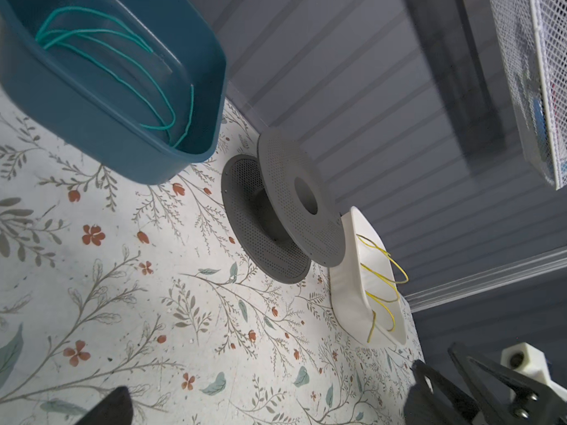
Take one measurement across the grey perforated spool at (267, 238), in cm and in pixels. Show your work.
Physical size ≈ 18.2 cm
Edges: (227, 162), (292, 283)
Apparent size = √((292 − 227)² + (283 − 162)²) = 137 px
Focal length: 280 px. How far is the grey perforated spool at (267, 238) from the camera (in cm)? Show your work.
Depth = focal length × physical size / apparent size = 280 × 18.2 / 137 = 37.2 cm
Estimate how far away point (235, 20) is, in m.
0.425
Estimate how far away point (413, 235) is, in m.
0.717
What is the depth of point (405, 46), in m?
0.431
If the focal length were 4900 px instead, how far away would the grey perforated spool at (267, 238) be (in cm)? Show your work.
Depth = focal length × physical size / apparent size = 4900 × 18.2 / 137 = 650.9 cm
